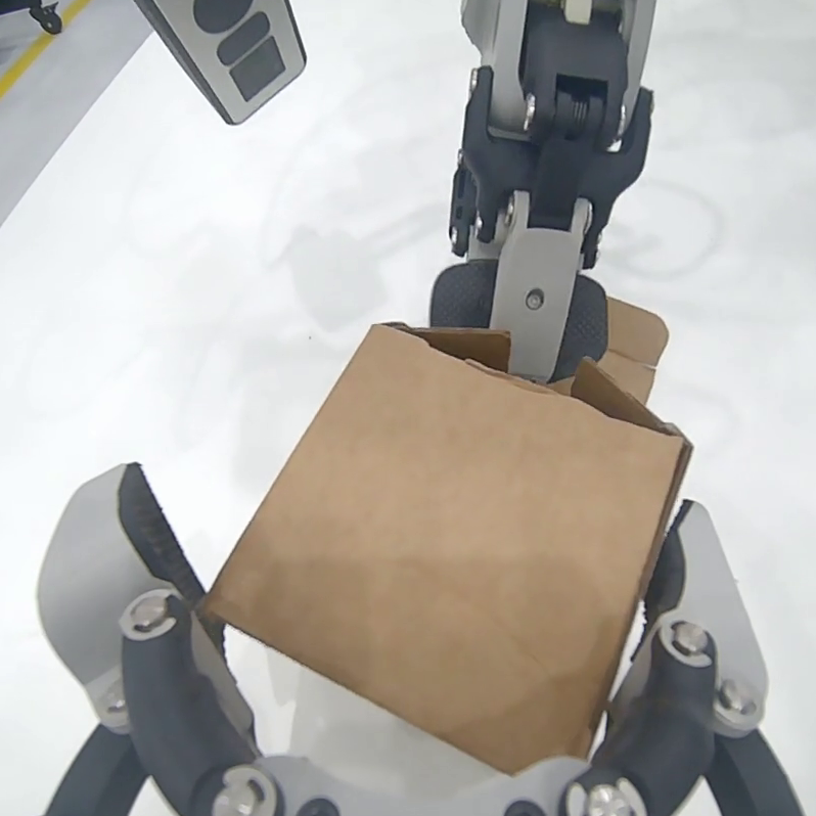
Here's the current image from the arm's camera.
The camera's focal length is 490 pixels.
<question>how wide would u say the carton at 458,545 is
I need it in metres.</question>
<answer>0.080 m</answer>
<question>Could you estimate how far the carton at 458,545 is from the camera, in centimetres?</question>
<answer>10.1 cm</answer>
